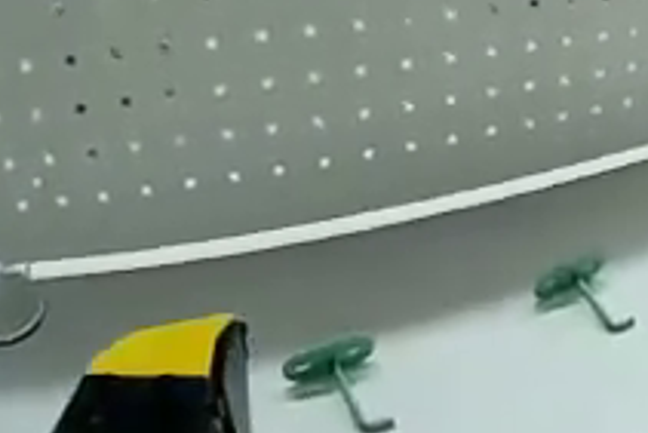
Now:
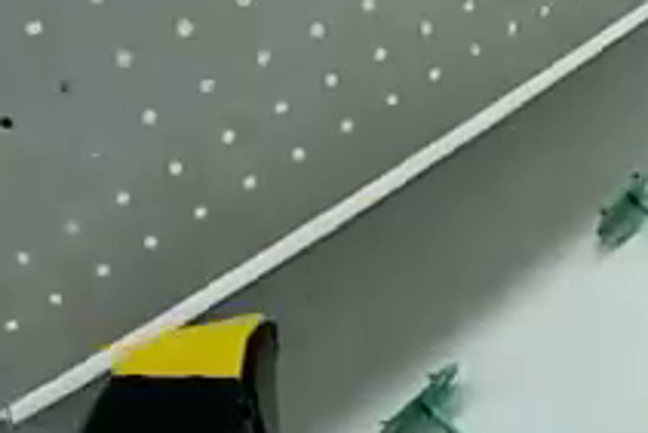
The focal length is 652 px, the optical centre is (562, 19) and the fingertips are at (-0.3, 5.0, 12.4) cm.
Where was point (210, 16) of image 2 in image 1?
[286, 34]
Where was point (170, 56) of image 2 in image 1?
[246, 53]
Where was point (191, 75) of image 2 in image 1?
[258, 72]
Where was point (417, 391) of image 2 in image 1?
[329, 344]
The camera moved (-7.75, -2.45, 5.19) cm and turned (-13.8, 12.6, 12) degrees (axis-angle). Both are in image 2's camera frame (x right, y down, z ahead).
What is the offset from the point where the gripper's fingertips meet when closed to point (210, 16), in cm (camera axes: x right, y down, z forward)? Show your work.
In image 1: (286, 34)
Lens distortion: too large to triangulate
Depth ≈ 21.3 cm
Right of the camera ≈ -12.8 cm
Down from the camera ≈ -0.1 cm
Offset = (right, down, depth) - fingertips = (-12.8, -0.1, 21.3) - (-0.3, 5.0, 12.4) = (-12.5, -5.1, 8.9) cm
Between the fingers? no
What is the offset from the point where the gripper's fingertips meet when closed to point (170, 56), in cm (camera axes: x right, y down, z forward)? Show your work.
In image 1: (246, 53)
Lens distortion: too large to triangulate
Depth ≈ 20.5 cm
Right of the camera ≈ -14.2 cm
Down from the camera ≈ 1.4 cm
Offset = (right, down, depth) - fingertips = (-14.2, 1.4, 20.5) - (-0.3, 5.0, 12.4) = (-13.9, -3.6, 8.1) cm
Between the fingers? no
